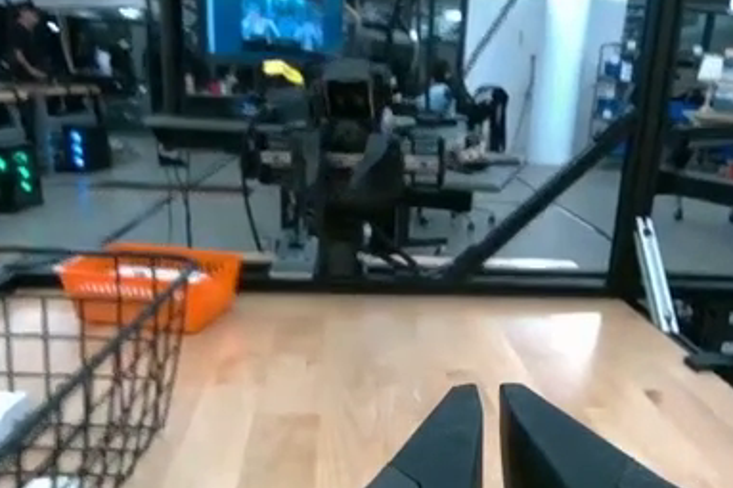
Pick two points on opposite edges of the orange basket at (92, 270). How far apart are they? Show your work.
Real span ≈ 16.1 cm
Edge pixels: (59, 277), (234, 294)
Span in pixels = √((234 − 59)² + (294 − 277)²) = 176 px
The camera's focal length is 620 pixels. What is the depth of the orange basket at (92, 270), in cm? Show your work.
Depth = focal length × real span ÷ span in pixels = 620 × 16.1 ÷ 176 = 56.7 cm
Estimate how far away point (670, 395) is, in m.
0.533
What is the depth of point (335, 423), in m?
0.455
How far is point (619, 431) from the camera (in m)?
0.471
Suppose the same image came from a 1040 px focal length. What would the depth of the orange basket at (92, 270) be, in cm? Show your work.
Depth = focal length × real span ÷ span in pixels = 1040 × 16.1 ÷ 176 = 95.1 cm
